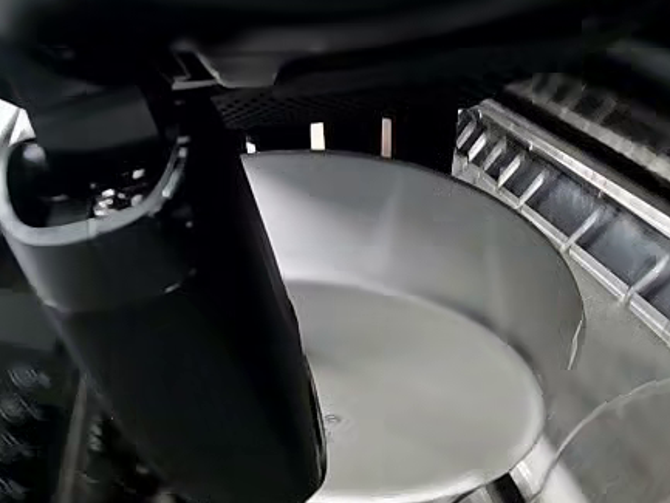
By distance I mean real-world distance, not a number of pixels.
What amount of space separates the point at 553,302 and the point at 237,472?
95 millimetres

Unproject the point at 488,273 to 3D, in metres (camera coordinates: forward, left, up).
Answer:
(0.120, -0.037, -0.005)

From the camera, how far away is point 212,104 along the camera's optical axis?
2.43 inches

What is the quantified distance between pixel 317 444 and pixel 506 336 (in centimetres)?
5.6

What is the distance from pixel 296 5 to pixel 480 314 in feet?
0.295

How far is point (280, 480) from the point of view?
87 millimetres

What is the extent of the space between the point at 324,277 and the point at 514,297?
0.051m

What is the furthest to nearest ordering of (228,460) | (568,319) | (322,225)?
(568,319)
(322,225)
(228,460)

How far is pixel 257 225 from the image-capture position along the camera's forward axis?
0.226ft

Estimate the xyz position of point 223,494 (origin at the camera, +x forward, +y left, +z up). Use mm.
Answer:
(86, 21, -45)

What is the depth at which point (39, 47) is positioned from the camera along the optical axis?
0.045 m

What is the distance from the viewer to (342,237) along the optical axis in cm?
10.9

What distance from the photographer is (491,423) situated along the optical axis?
142 mm

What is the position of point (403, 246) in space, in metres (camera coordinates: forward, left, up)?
(0.112, -0.016, 0.001)

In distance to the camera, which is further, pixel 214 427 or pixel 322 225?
pixel 322 225

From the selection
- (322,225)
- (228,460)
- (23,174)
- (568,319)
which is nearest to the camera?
(23,174)

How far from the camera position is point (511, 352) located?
124 millimetres

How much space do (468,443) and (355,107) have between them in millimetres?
113

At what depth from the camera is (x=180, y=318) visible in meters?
0.060

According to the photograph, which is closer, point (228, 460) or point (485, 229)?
point (228, 460)

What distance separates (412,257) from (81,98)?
8.0 centimetres

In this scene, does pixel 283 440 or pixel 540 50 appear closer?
pixel 540 50

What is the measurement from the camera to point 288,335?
7.5 cm
